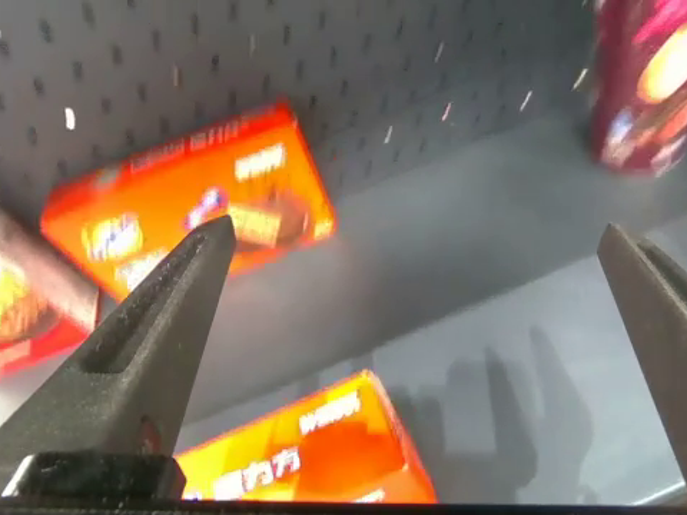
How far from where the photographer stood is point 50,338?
0.353 meters

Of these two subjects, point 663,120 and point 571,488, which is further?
point 663,120

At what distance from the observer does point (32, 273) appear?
1.060 ft

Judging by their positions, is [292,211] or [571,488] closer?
[571,488]

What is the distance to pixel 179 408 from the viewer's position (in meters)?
0.096

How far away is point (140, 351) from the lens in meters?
0.083

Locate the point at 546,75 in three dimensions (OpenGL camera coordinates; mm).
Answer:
(165, 148, -373)

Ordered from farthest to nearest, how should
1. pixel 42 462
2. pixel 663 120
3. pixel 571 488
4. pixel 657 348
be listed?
1. pixel 663 120
2. pixel 571 488
3. pixel 657 348
4. pixel 42 462

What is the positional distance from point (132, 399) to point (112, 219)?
26.2cm

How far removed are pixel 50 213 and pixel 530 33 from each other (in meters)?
0.355

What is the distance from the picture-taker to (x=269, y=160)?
0.311 m

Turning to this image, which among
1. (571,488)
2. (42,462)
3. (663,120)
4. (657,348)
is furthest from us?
(663,120)

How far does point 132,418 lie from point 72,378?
0.037 feet

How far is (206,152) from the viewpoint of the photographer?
30.0 cm

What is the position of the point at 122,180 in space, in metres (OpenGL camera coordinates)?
(-0.136, 0.047, -0.304)

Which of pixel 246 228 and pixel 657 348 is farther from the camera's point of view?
pixel 246 228

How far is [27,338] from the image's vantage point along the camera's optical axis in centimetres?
34.5

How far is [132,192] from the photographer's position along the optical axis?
300mm

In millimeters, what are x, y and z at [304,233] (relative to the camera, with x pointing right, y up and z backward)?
(-28, 17, -357)

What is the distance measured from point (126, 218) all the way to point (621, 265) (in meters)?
0.288

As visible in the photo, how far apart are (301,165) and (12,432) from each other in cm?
26.6

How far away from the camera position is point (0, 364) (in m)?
0.354
